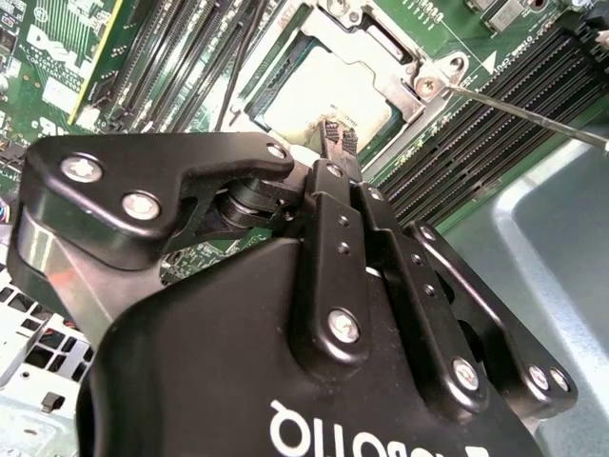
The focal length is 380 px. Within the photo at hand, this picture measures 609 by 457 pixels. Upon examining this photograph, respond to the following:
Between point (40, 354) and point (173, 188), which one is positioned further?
point (40, 354)

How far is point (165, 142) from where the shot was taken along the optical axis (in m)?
0.09

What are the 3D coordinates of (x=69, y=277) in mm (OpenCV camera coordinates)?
(-44, 10, 71)

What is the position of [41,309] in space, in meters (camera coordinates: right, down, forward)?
(-0.164, 0.052, 0.234)

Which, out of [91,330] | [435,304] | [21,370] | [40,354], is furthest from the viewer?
[40,354]

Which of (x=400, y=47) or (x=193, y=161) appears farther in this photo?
(x=400, y=47)

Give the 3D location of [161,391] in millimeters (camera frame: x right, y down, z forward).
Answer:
(-19, 23, 52)

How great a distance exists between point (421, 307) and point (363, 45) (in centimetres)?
10.3

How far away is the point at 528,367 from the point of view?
0.09 metres

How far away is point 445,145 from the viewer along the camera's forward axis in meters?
0.17

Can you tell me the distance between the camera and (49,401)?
6.54 inches

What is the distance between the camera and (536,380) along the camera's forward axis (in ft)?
0.29

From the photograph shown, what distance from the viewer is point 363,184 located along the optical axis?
0.449 feet

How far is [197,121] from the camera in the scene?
16.6 cm

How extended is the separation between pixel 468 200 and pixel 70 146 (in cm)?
16.8

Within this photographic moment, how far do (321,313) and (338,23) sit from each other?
0.370ft

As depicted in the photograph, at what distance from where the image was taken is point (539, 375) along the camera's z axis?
90 millimetres

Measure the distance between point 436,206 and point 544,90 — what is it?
65mm

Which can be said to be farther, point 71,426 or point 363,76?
point 71,426

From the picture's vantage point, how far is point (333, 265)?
0.271 ft

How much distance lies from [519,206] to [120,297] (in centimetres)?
17.2

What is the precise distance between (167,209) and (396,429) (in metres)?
0.06

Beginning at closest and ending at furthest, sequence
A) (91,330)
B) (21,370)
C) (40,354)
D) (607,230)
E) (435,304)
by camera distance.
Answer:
1. (91,330)
2. (435,304)
3. (607,230)
4. (21,370)
5. (40,354)
